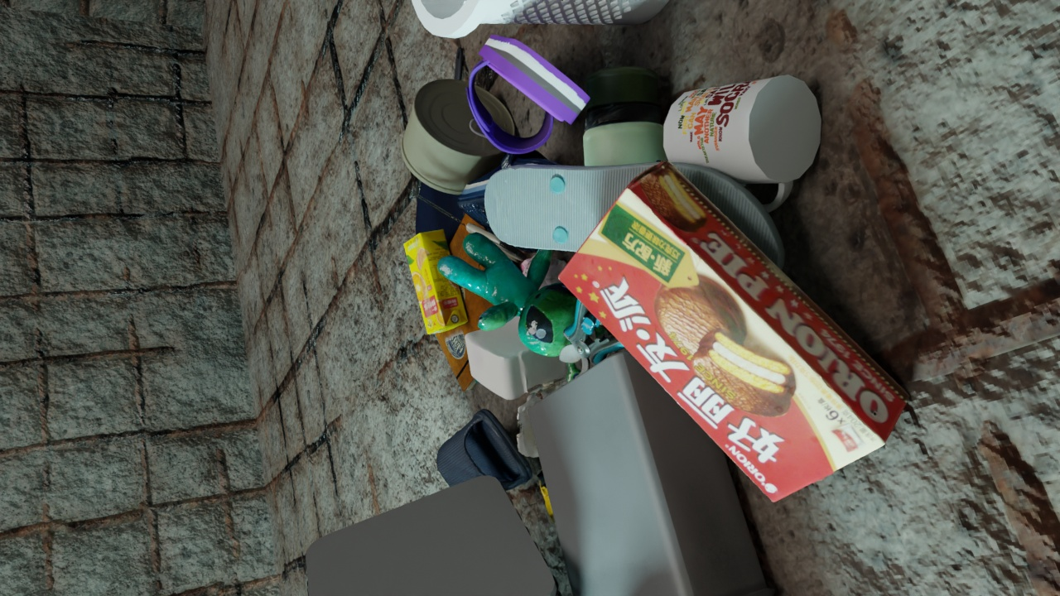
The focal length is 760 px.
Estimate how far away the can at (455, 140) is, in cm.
93.9
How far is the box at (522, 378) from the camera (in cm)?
84.6
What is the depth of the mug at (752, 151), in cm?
58.1
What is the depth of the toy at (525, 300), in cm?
78.9
